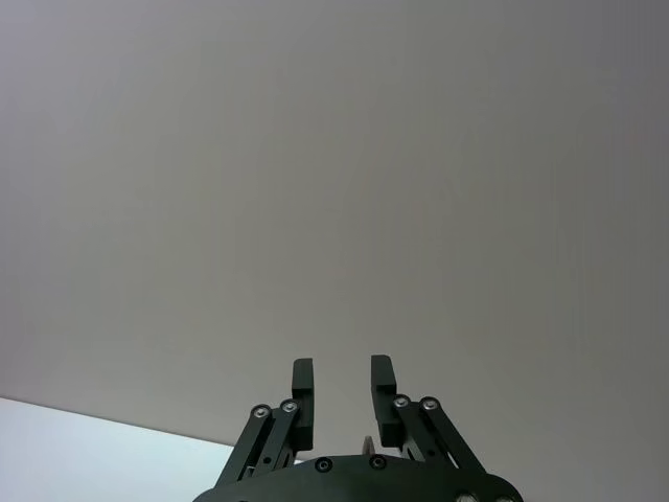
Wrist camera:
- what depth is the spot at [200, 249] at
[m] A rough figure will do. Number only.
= 0.39
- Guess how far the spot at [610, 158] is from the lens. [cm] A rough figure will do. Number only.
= 23
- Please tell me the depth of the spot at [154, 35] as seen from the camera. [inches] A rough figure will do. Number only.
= 13
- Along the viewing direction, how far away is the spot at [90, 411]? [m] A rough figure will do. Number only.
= 0.62
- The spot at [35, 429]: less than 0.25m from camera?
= No
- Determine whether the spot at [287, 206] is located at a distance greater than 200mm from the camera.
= Yes
